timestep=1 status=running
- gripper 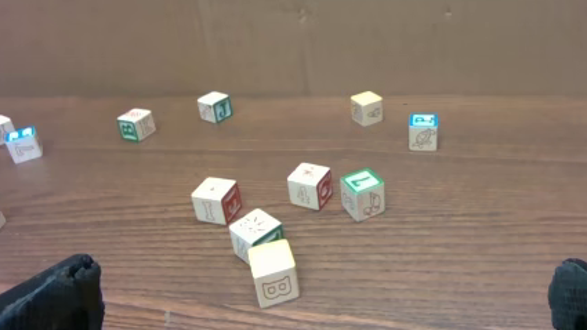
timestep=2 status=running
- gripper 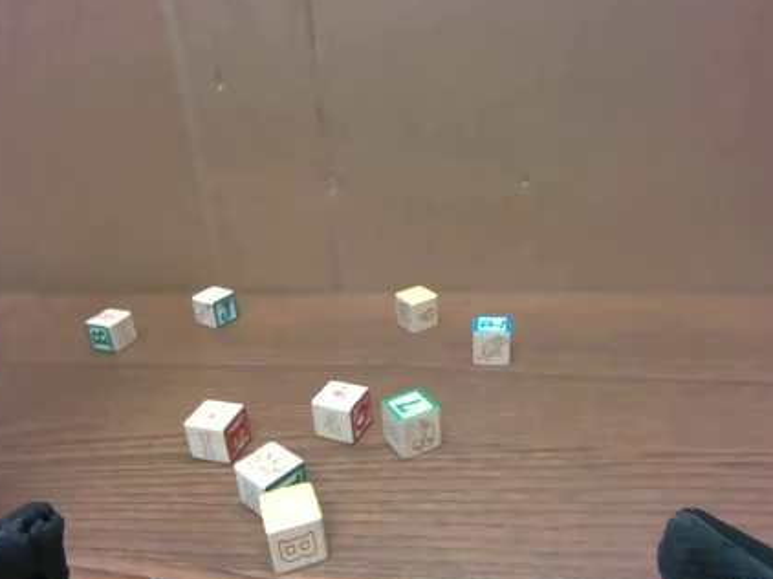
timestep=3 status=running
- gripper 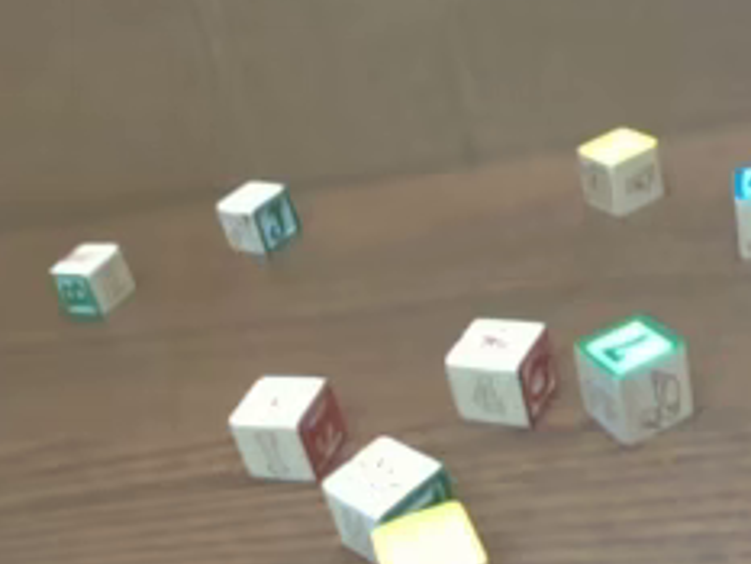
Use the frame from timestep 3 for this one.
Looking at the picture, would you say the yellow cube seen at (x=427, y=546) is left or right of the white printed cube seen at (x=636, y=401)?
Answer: left
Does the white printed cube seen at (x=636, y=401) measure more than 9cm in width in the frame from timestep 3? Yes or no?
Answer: no
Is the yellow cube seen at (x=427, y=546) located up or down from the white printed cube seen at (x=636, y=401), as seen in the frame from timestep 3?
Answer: down
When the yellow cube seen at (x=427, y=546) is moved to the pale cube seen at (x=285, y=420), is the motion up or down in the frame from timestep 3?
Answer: up
